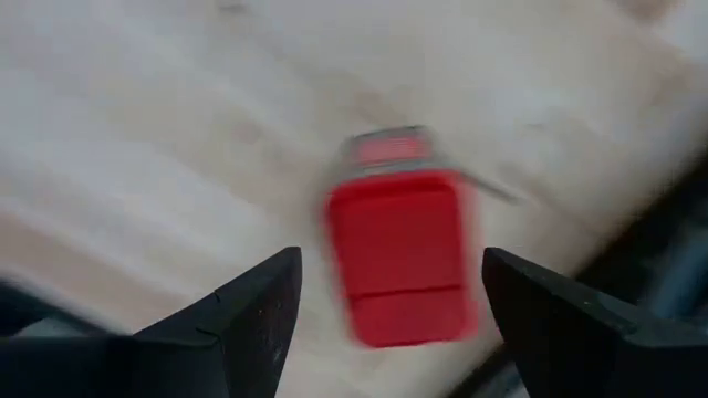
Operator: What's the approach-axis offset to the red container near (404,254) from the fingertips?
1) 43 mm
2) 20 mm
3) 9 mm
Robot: 3
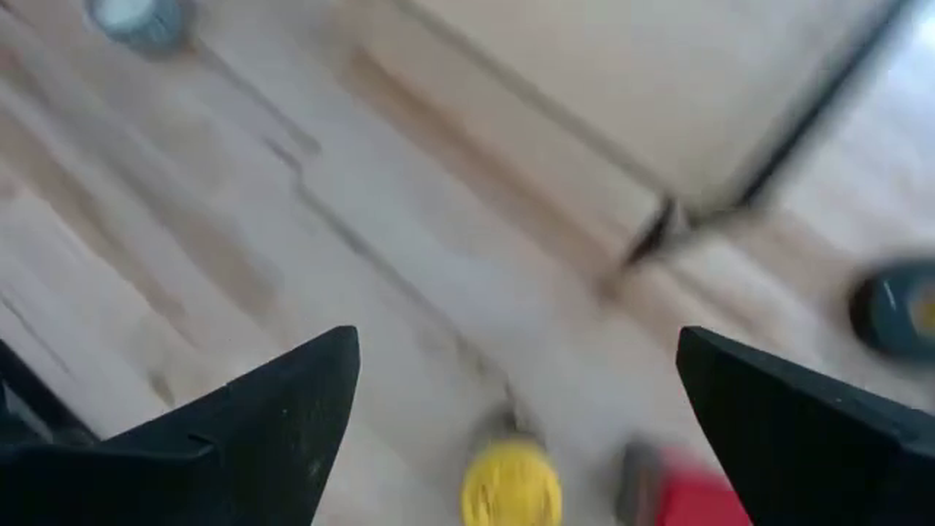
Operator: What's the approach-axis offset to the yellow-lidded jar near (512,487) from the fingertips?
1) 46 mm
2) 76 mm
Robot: 2
